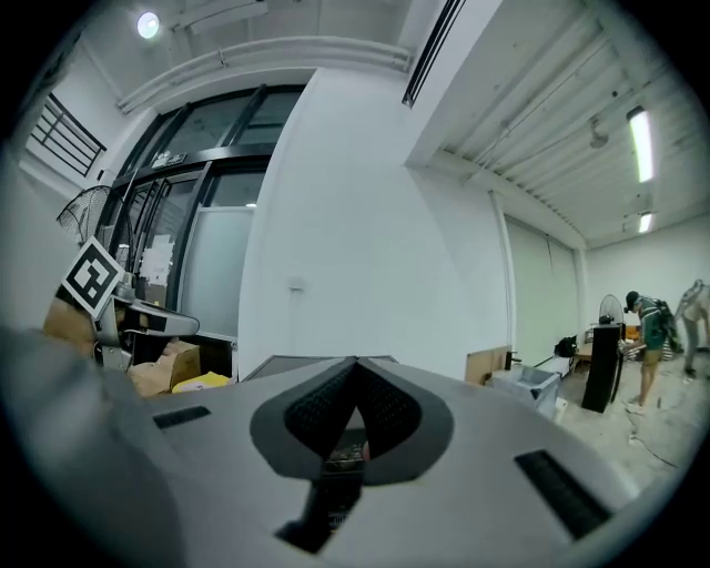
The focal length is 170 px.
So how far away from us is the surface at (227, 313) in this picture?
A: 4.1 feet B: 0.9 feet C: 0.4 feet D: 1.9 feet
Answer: A
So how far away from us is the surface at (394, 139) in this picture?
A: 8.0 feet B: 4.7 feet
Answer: B
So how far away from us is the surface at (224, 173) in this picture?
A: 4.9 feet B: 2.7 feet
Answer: A
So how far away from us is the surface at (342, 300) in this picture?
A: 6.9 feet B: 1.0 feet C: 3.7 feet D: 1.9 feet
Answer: C
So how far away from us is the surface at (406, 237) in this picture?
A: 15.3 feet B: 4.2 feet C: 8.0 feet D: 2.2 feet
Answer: B
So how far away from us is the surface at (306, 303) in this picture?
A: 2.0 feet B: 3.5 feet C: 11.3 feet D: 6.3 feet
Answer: B
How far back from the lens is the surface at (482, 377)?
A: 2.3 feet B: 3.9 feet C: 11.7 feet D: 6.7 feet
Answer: B
